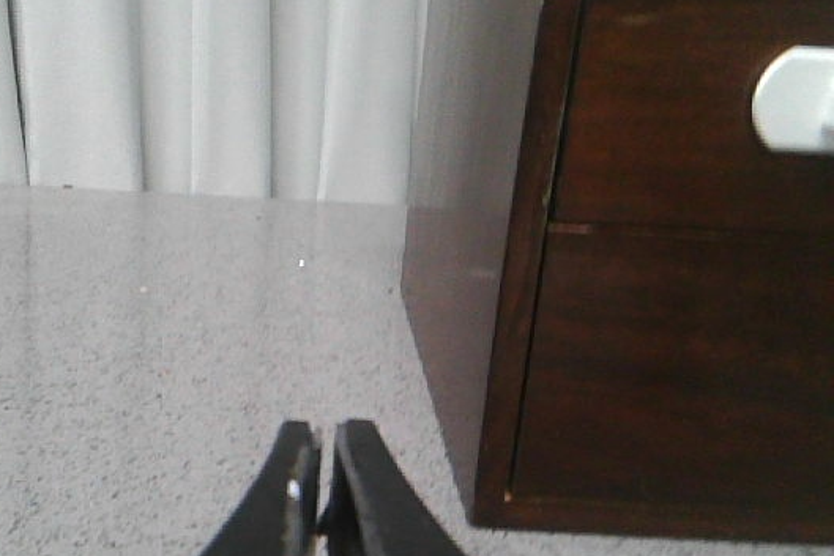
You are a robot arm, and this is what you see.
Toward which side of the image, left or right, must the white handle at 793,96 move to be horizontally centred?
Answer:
left
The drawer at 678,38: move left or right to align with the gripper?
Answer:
left
